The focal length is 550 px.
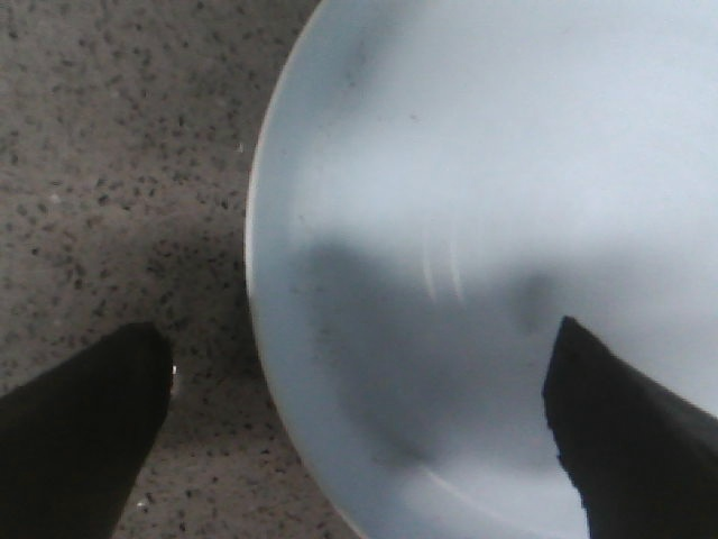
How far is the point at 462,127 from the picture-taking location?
0.444ft

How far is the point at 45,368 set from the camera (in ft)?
0.45

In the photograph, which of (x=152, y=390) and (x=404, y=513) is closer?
(x=152, y=390)

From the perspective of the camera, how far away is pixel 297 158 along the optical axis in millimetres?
126

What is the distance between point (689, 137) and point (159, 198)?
0.13 m

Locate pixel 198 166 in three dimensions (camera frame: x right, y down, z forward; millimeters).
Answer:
(-40, -19, 135)

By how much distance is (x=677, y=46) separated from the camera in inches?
5.36

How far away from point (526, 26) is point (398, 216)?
55 mm

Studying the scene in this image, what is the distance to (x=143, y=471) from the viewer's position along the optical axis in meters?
0.14

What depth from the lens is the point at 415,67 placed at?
0.432 ft

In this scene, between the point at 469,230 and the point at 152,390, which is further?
the point at 469,230

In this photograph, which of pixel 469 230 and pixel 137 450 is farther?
pixel 469 230

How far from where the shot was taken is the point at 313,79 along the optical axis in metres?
0.12

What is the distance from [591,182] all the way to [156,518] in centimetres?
13.6

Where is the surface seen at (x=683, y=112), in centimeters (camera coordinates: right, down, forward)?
(8.0, -3.2, 13.7)

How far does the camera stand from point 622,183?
0.14 meters

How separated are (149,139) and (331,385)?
0.242 ft

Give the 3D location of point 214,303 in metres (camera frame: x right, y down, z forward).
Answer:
(-0.036, 0.015, 0.136)

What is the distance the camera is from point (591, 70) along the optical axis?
0.14 meters

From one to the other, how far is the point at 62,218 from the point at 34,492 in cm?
8.2

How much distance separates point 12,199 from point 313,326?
0.08 meters
